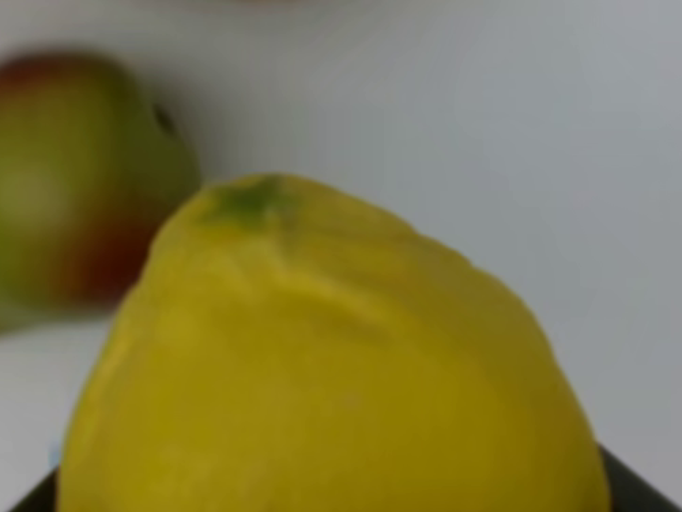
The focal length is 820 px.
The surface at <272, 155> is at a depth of 27.5 centimetres.
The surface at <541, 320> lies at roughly 28.8 centimetres from the camera.
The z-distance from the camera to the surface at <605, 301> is 29.3 centimetres.
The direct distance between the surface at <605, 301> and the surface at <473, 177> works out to 6.4 centimetres.
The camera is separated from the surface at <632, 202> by 29.4 centimetres.
